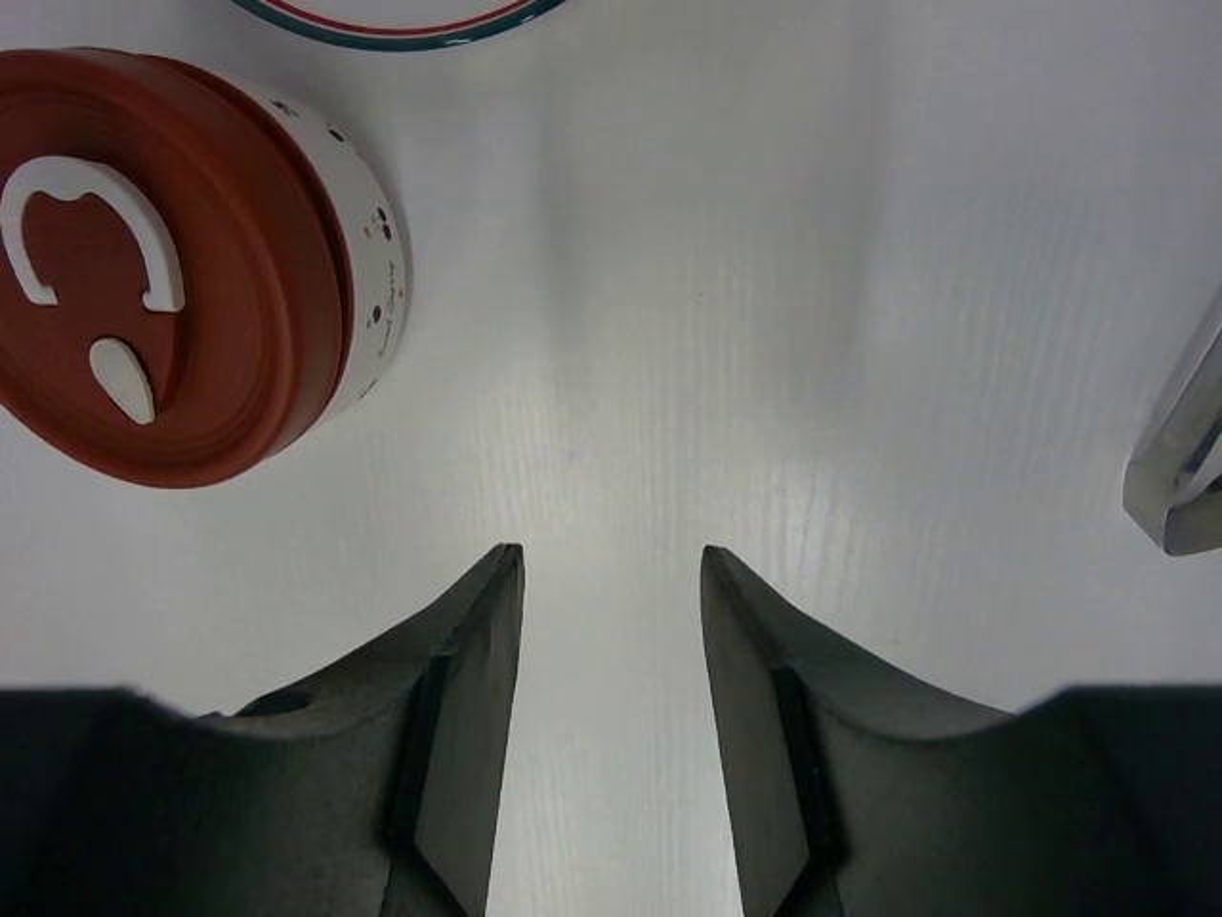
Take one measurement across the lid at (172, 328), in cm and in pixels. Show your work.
True span ≈ 10.9 cm
Opposite edges: (172, 69), (172, 486)
Span in pixels = 486 − 69 = 417 px
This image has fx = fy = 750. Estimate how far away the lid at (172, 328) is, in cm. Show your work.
Depth = focal length × true span ÷ span in pixels = 750 × 10.9 ÷ 417 = 19.6 cm
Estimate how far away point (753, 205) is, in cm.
21.7
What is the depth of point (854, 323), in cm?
22.3
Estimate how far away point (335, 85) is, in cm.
22.9
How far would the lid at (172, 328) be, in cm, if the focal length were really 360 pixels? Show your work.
Depth = focal length × true span ÷ span in pixels = 360 × 10.9 ÷ 417 = 9.4 cm
